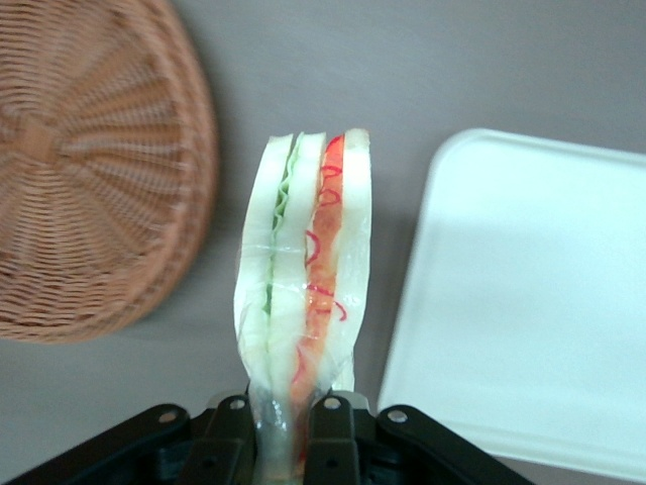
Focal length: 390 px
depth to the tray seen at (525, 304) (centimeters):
32
